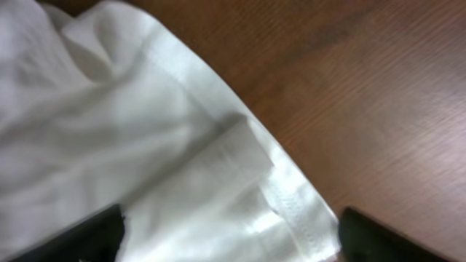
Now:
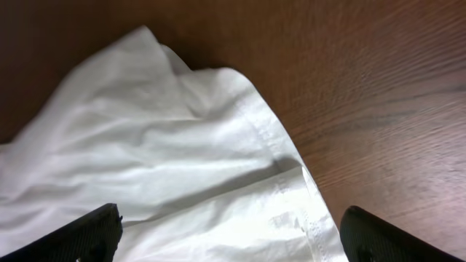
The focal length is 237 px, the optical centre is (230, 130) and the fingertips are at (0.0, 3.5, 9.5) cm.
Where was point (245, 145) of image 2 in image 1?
[174, 109]
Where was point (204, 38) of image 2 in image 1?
out of view
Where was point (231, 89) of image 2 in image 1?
[131, 33]
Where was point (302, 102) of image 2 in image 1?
[229, 31]
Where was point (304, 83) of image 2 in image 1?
[225, 6]
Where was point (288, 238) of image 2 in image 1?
[261, 229]
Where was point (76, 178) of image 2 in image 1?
out of view
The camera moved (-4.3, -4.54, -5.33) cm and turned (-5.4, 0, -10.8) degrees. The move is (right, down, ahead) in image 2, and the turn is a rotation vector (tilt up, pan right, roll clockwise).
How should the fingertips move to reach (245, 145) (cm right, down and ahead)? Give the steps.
Match in image 1: (174, 109)
Lens distortion: small
With the camera's turn undone = (174, 109) rotated by (5.4, 0, 10.8) degrees = (180, 76)
Disparity in y = 76 − 145 = -69 px
Pixels from centre = 76 − 130 = -54 px
Depth = (focal length × move down − pixels from centre × move ahead) ÷ disparity = (237 × (-4.54) − (-54) × (-5.33)) ÷ (-69) = (-1075.98 − 287.82) ÷ (-69) = -1363.8 ÷ (-69) = 19.8 cm
Right of the camera = (x − centre x) × depth ÷ focal length = (245 − 230) × 19.8 ÷ 237 = 1.3 cm
Down from the camera = (y − centre y) × depth ÷ focal length = (145 − 130) × 19.8 ÷ 237 = 1.3 cm
Offset = (right, down, depth) − fingertips = (1.3, 1.3, 19.8) − (0.0, 3.5, 9.5) = (1.3, -2.2, 10.3) cm
Is that point where the fingertips would close? no
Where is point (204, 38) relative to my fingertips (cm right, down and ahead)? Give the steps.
Match in image 1: out of view, so can't triangulate
Estimated depth ≈ 18.1 cm
Right of the camera = (x − centre x) × depth ÷ focal length = (204 − 230) × 18.1 ÷ 237 = -2.0 cm
Down from the camera = (y − centre y) × depth ÷ focal length = (38 − 130) × 18.1 ÷ 237 = -7.0 cm
Offset = (right, down, depth) − fingertips = (-2.0, -7.0, 18.1) − (0.0, 3.5, 9.5) = (-2.0, -10.5, 8.6) cm
Is that point where the fingertips would close? no
